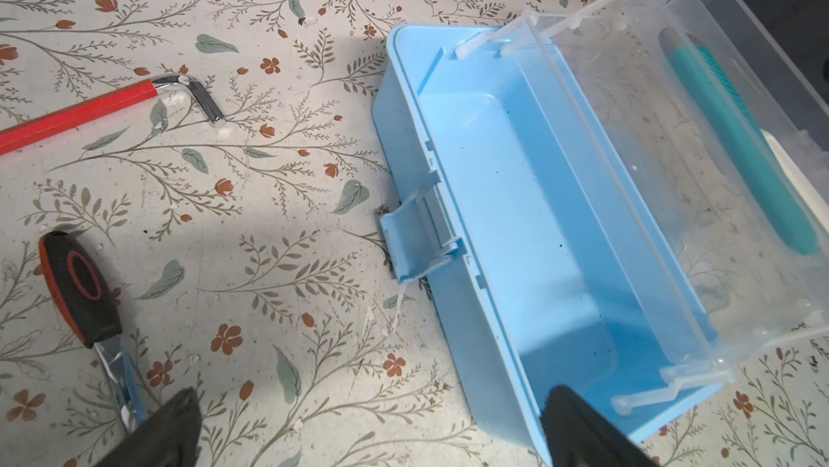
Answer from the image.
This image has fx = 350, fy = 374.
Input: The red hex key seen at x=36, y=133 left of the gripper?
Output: Yes
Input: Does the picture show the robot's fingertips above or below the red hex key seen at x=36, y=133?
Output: Below
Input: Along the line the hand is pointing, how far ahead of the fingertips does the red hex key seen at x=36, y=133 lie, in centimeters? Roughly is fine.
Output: 15 cm
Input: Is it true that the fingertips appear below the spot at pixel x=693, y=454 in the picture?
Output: No
